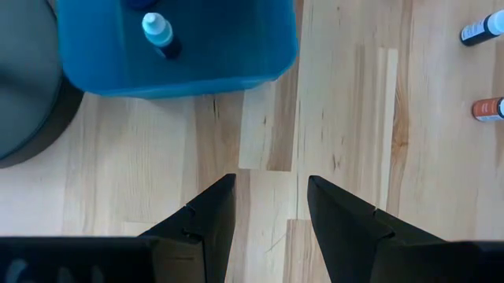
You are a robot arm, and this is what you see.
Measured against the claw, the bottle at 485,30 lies right.
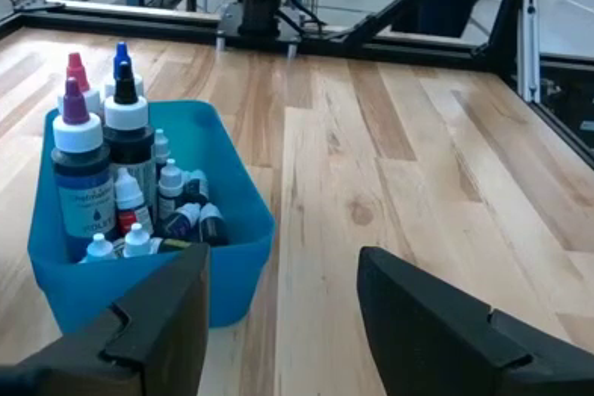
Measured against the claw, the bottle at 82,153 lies left.
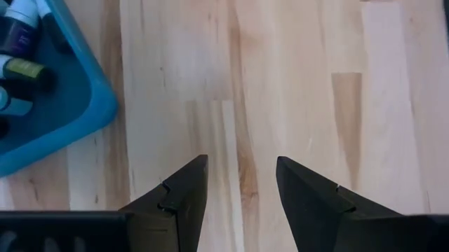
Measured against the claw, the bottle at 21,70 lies left.
